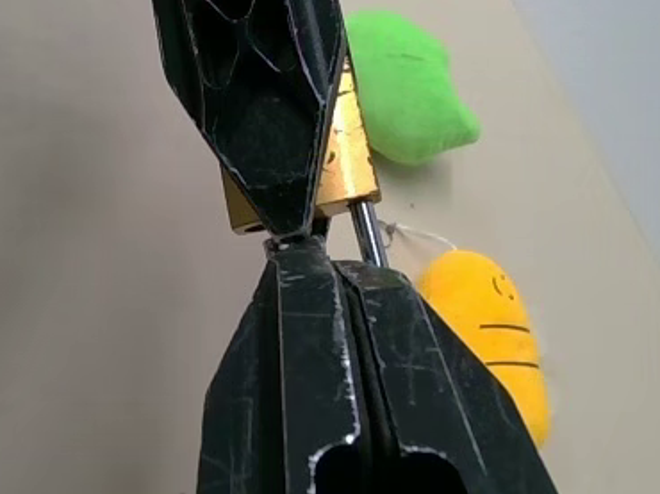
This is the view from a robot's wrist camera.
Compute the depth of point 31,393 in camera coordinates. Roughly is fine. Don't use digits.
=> nineteen centimetres
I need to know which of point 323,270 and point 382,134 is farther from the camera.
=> point 382,134
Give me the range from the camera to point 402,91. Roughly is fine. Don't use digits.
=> thirty-five centimetres
